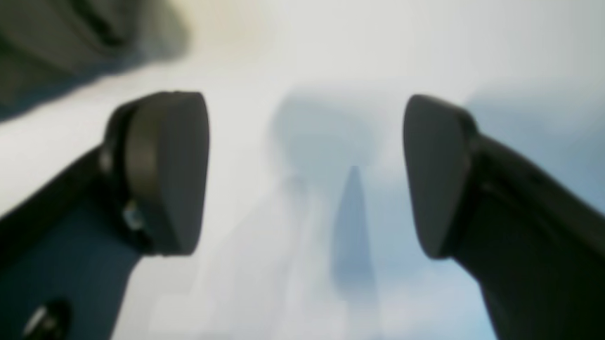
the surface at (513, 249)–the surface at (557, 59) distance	13.7 centimeters.
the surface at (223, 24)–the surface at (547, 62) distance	14.0 centimeters.
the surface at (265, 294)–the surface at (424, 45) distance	12.7 centimeters.
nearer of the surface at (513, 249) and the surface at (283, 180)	The surface at (513, 249).
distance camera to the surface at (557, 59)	16.8 centimeters.
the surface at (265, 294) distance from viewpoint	17.2 centimeters.
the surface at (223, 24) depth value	14.7 centimeters.
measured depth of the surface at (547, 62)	16.8 centimeters.
